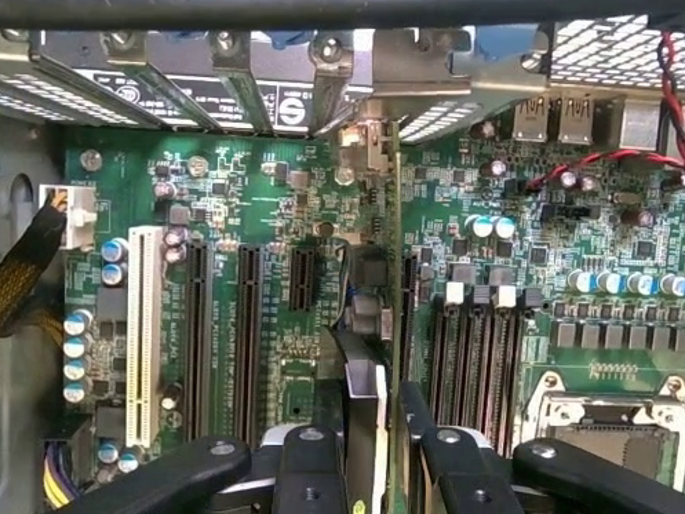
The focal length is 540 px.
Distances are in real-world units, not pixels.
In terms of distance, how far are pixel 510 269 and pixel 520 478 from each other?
0.13m

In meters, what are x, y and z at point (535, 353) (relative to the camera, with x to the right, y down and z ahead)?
(0.081, 0.041, 0.231)

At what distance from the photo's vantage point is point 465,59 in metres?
0.11

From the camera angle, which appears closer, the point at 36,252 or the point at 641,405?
the point at 36,252

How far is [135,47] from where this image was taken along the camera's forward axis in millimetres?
104

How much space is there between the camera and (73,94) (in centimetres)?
13.9

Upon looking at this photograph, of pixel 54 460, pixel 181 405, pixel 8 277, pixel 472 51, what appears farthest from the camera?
pixel 181 405

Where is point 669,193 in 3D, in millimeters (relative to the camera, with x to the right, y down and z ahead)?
(137, -27, 230)

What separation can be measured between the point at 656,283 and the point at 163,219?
205mm

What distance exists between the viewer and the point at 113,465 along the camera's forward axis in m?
0.22

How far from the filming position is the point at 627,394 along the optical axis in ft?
0.78

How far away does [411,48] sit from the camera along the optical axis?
10.8 centimetres

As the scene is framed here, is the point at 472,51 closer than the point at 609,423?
Yes

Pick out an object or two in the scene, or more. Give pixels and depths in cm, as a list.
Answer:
- green motherboard [229,193]: 21.6 cm

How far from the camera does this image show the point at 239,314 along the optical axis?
0.21 metres

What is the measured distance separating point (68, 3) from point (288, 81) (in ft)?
0.17

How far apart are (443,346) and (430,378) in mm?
15

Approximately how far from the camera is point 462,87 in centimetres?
11.2
